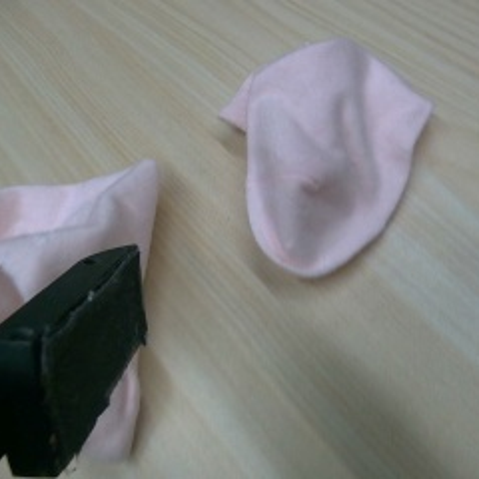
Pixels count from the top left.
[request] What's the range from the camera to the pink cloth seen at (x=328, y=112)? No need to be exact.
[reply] about 0.16 metres
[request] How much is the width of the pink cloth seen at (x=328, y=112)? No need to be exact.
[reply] about 0.08 metres
